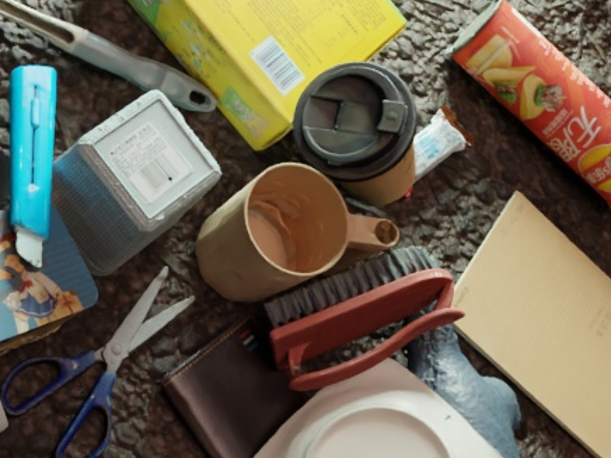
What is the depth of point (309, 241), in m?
0.923
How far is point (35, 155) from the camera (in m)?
0.873
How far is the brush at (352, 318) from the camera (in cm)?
95.2
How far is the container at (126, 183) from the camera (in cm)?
91.5
